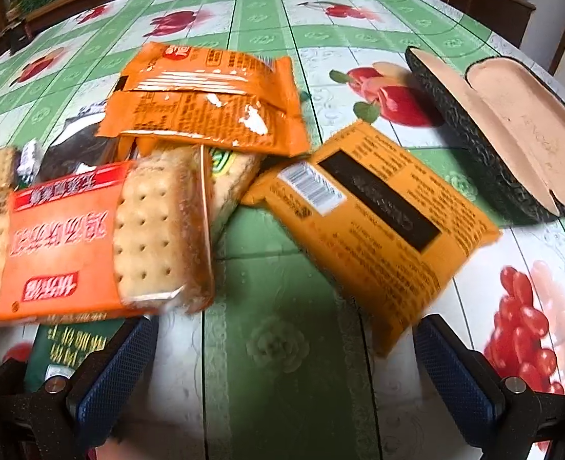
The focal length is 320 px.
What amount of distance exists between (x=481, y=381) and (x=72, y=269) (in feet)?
0.42

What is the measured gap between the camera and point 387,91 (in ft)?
0.65

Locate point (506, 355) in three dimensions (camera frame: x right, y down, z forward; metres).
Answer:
(0.094, 0.054, 0.101)

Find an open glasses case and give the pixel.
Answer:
(526, 133)

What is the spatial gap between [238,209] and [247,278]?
0.114 feet

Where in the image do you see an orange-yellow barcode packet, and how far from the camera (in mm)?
(371, 219), 118 mm

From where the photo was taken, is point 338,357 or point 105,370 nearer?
point 105,370

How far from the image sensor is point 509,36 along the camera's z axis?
951 mm

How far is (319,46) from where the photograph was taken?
0.24m

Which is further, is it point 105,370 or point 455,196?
point 455,196

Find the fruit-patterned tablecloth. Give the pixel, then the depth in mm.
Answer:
[289,384], 102 mm

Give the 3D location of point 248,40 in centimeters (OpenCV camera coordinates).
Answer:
(-3.2, -17.4, 25.2)

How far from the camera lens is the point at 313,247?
11.5 cm

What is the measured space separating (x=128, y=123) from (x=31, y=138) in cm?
16.3

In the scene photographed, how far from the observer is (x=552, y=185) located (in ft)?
0.45

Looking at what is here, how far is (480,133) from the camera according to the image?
0.13 meters

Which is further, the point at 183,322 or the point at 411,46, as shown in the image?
the point at 411,46

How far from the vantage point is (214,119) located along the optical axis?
4.77 inches

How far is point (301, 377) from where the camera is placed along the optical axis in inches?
4.08

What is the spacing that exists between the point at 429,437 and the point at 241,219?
120mm
